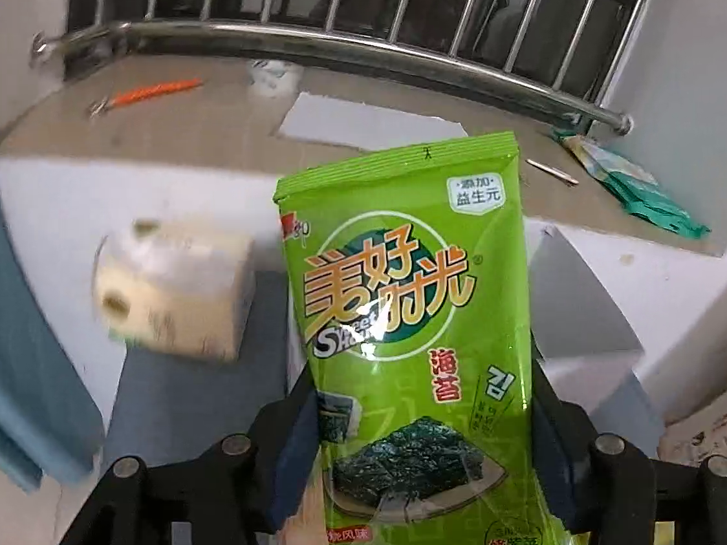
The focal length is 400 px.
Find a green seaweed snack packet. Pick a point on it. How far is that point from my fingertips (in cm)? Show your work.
Where the fingertips would meet: pixel (422, 367), depth ≈ 13.1 cm
Green seaweed snack packet: pixel (404, 245), depth ≈ 10.5 cm
Ahead = object depth − fingertip depth = 10.5 − 13.1 = -2.6 cm
Right of the fingertips ≈ -0.5 cm
Down from the fingertips ≈ -3.9 cm
Straight-line distance = √(ahead² + right² + down²) = √((-2.6)² + (-0.5)² + (-3.9)²) = 4.7 cm
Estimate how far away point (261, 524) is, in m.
0.06
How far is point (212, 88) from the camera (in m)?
0.52
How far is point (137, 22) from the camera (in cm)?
50.7
